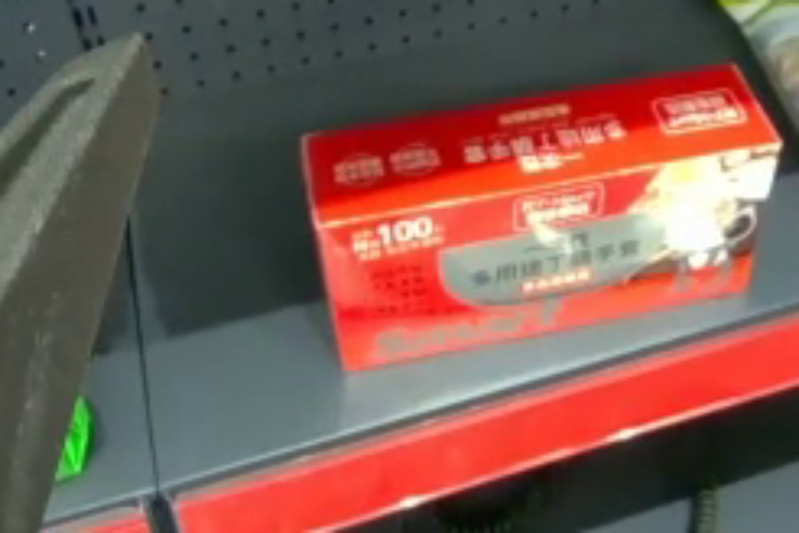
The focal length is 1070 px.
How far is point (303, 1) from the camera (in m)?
0.74
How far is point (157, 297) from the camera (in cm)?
62.8
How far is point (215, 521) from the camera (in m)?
0.54
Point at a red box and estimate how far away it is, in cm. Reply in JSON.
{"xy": [531, 216], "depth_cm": 52.8}
